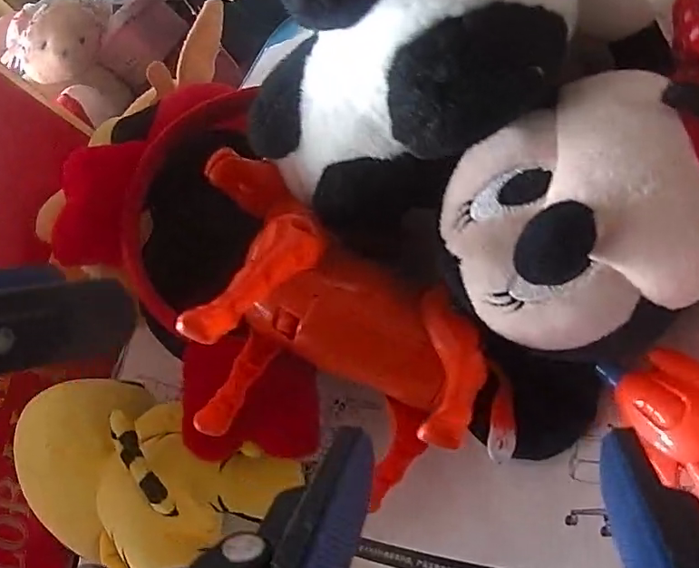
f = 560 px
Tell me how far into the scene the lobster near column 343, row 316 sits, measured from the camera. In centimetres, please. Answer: 19.5
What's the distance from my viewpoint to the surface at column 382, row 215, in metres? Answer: 0.195
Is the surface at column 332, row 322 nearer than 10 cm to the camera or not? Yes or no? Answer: No
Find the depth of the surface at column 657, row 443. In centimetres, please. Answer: 15.1
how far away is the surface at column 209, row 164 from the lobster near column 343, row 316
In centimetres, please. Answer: 9.3
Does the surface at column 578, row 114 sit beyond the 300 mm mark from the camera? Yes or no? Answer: No
